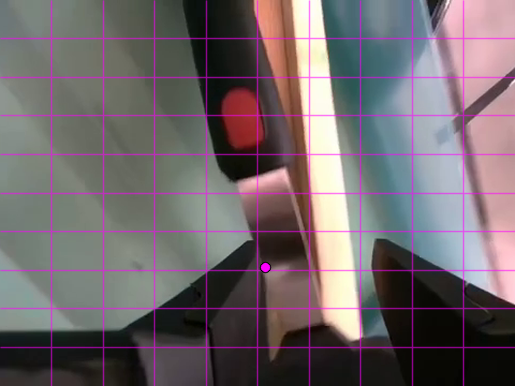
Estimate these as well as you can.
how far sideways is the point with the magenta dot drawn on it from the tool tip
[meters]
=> left by 0.018 m
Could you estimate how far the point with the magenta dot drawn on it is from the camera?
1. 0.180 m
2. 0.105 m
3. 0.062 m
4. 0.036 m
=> 2
